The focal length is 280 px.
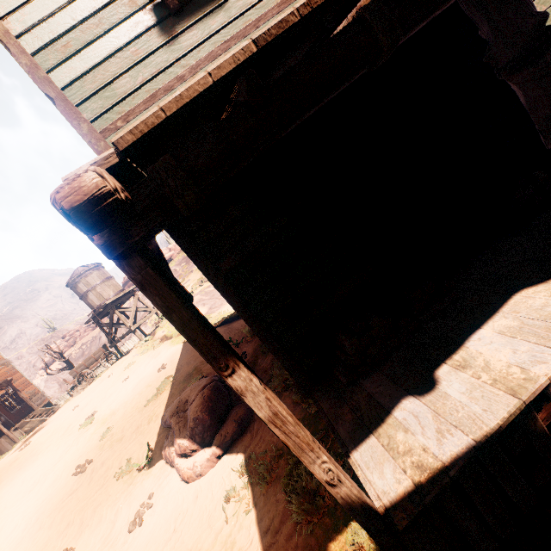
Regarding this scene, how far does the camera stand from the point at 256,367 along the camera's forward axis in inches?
333

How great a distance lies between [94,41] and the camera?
10.1 ft

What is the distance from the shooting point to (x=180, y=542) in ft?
15.0

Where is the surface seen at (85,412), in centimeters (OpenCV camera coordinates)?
(-949, 686, 1377)

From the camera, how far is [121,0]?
10.2ft

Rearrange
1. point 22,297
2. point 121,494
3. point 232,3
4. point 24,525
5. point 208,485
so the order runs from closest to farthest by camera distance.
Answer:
1. point 232,3
2. point 208,485
3. point 121,494
4. point 24,525
5. point 22,297

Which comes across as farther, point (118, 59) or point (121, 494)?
point (121, 494)

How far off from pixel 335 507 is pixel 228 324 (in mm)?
11745

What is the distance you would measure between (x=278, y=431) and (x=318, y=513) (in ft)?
7.95

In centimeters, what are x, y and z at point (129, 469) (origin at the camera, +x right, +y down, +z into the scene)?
(-407, 541, 768)

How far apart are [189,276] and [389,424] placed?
3035 centimetres

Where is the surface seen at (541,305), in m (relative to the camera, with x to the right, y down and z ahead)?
(2.36, 0.26, 2.45)

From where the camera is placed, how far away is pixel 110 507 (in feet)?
22.2

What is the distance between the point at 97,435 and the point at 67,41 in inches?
496

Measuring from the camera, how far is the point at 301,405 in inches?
210

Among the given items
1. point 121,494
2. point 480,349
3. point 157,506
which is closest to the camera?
point 480,349

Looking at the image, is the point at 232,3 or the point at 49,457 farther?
the point at 49,457

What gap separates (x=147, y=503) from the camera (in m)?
6.13

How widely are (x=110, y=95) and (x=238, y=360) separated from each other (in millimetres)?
3375

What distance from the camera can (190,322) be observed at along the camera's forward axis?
163 cm

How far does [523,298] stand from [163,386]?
11.8 meters

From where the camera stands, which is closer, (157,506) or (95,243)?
(95,243)

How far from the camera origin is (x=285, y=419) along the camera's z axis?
177cm
